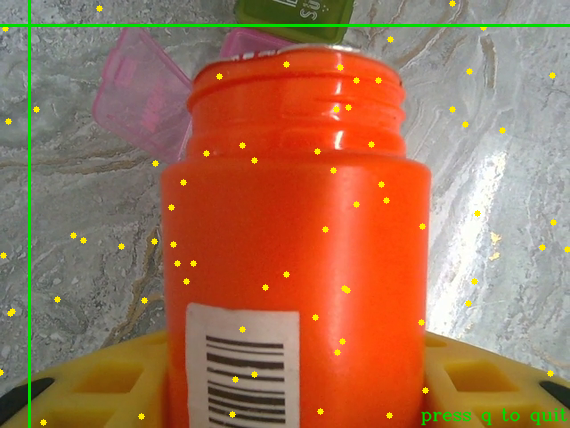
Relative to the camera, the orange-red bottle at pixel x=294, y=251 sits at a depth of 2.1 inches.
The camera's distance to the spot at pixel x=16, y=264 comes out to 5.4 inches.
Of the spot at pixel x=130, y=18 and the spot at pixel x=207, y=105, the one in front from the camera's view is the spot at pixel x=207, y=105.
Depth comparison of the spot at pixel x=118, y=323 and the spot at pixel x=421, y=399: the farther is the spot at pixel x=118, y=323.
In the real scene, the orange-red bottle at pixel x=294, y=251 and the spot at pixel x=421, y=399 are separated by 1.5 inches, point to point.
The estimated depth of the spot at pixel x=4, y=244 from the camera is 5.4 inches.
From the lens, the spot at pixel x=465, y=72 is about 6.0 inches away.
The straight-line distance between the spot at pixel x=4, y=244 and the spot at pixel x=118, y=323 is 2.2 inches.
